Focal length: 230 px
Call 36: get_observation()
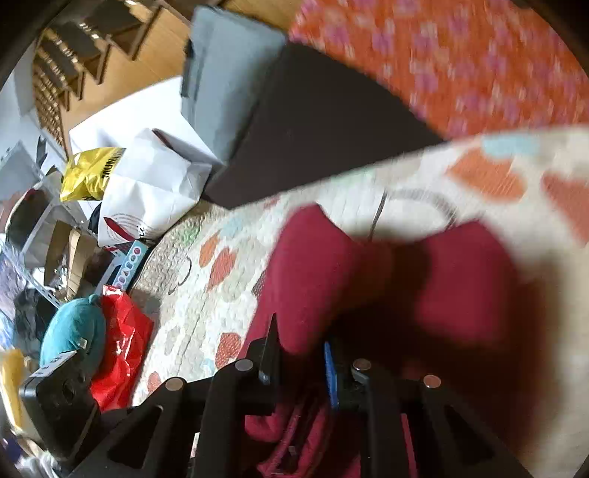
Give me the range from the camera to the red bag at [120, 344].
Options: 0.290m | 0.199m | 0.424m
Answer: 0.424m
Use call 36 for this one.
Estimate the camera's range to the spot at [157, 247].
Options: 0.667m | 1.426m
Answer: 0.667m
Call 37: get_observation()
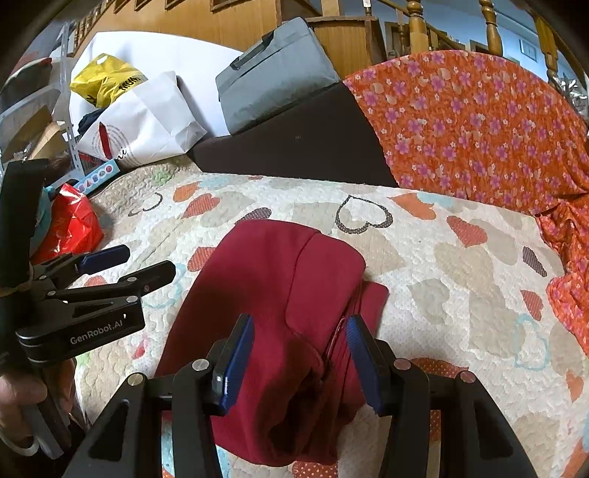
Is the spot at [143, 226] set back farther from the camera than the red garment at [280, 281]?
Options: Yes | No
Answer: Yes
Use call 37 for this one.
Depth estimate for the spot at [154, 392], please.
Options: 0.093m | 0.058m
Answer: 0.058m
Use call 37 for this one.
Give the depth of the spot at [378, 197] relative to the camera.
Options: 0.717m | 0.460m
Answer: 0.460m
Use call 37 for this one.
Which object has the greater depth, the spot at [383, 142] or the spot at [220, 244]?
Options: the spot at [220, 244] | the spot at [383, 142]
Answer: the spot at [383, 142]
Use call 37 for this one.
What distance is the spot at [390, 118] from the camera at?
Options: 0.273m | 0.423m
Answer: 0.423m
